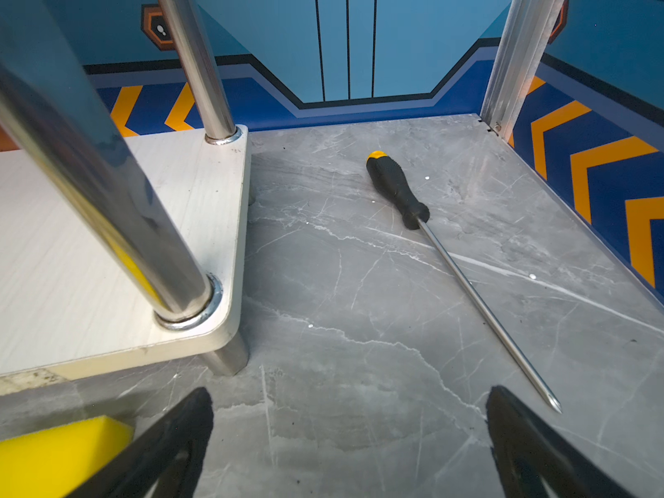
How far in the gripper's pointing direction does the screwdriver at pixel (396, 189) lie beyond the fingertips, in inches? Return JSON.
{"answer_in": 7.6}
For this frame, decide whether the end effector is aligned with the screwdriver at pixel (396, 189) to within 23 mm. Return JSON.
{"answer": false}
